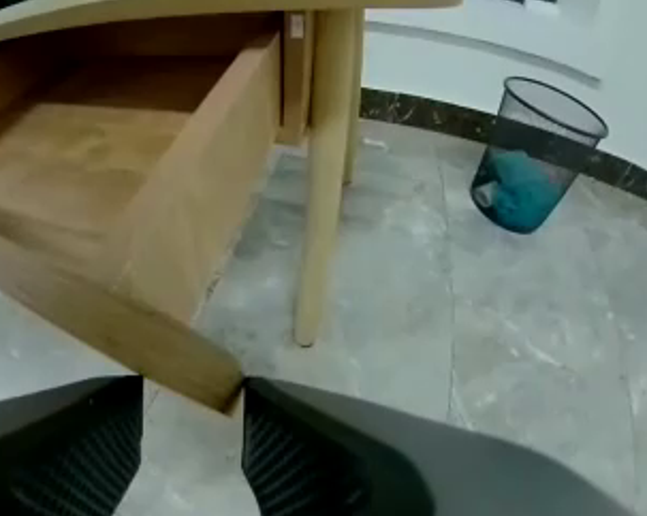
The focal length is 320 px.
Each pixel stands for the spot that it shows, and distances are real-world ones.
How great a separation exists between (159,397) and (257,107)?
408mm

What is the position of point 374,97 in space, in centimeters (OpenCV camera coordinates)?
(17.4, -46.2, 91.7)

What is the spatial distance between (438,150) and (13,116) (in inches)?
37.83

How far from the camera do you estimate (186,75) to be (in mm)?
271

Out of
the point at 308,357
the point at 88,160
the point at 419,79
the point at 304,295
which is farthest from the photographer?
the point at 419,79

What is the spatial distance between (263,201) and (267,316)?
0.27m

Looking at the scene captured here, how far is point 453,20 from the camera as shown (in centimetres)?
72.4

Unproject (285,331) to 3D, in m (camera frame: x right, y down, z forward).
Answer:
(-0.055, 0.114, 0.500)

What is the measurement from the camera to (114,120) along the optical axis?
8.85 inches

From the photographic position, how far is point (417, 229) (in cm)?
68.9

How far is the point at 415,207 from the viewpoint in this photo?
28.77 inches

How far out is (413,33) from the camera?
763 millimetres

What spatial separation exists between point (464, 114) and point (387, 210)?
0.46 metres

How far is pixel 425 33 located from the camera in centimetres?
75.8

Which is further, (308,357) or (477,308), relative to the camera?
(477,308)

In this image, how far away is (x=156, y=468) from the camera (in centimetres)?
34.2

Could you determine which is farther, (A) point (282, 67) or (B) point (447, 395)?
(B) point (447, 395)

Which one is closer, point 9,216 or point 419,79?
point 9,216

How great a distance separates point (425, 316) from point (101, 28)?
2.078 ft

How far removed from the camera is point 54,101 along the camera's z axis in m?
0.23

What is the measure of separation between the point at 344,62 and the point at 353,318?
0.39 m

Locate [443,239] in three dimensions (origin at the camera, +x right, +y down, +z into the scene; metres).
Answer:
(0.242, -0.033, 0.683)

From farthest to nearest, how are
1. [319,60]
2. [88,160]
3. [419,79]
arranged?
1. [419,79]
2. [319,60]
3. [88,160]
